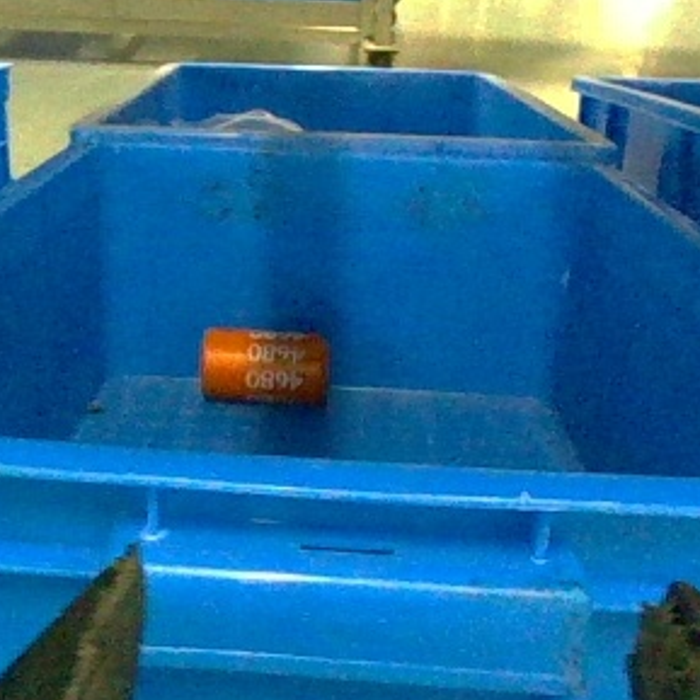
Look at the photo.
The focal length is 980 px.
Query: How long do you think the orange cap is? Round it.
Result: The real-world length of the orange cap comes to approximately 8 centimetres.
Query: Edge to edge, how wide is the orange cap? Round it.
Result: To grasp the orange cap, the gripper must open about 5 centimetres.
